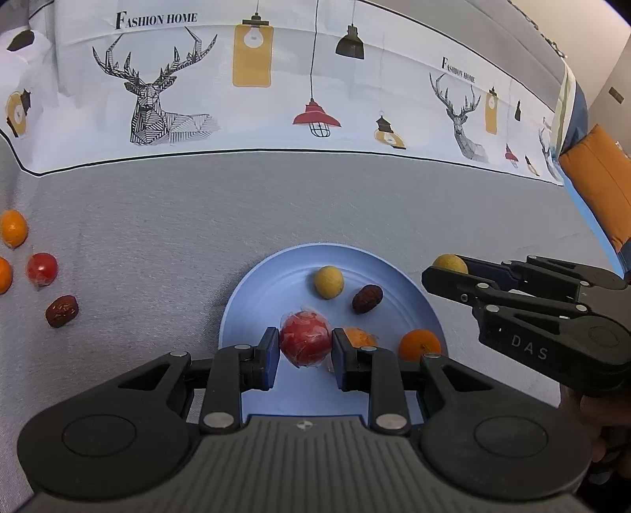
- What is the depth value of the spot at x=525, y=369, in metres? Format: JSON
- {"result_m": 0.286}
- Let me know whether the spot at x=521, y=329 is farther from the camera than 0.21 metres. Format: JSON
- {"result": false}
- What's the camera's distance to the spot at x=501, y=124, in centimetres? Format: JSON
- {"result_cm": 60.7}
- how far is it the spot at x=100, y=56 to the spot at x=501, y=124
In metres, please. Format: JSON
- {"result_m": 0.904}
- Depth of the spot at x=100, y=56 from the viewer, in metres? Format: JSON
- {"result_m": 0.259}
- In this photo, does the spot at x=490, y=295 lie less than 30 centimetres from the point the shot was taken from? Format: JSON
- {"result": true}
